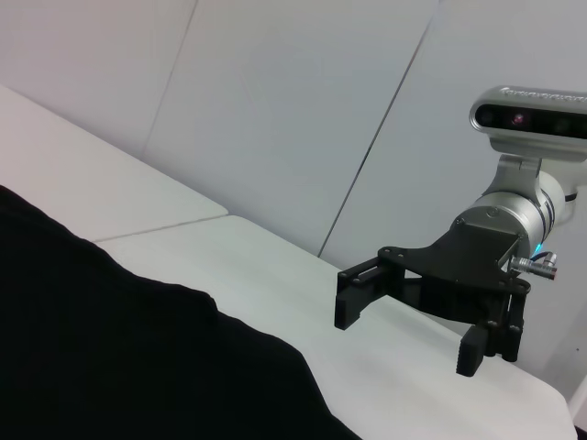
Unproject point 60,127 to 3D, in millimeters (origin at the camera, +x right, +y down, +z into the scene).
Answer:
(-399, -169, 995)

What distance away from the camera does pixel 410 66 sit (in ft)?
2.873

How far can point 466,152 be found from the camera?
865 mm

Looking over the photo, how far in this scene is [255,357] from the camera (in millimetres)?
517

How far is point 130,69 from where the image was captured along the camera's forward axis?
3.361 ft

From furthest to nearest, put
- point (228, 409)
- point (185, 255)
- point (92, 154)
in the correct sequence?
point (92, 154), point (185, 255), point (228, 409)

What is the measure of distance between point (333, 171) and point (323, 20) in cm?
24.4

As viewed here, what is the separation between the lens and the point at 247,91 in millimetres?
966

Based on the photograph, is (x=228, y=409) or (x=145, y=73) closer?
(x=228, y=409)

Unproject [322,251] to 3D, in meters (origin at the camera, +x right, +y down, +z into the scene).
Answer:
(0.061, 0.049, 0.956)

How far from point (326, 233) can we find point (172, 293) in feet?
1.399

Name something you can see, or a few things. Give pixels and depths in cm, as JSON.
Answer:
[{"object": "shirt", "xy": [111, 348], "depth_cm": 45.1}]

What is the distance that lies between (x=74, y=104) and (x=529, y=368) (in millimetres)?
913

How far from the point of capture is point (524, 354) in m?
0.864

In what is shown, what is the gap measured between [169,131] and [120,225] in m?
0.355

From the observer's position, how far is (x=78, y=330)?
18.10 inches

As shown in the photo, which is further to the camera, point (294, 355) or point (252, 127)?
point (252, 127)

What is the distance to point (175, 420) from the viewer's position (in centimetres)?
40.1
